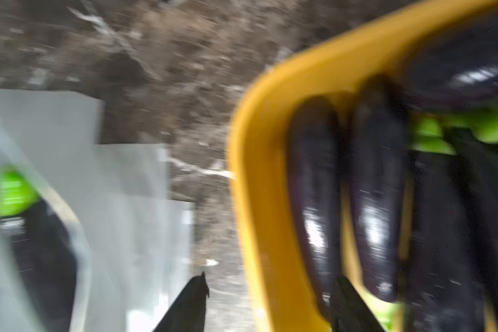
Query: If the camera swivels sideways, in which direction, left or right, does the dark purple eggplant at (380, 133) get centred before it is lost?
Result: right
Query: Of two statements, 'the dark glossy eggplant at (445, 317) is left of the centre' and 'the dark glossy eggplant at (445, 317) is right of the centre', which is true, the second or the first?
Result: the second
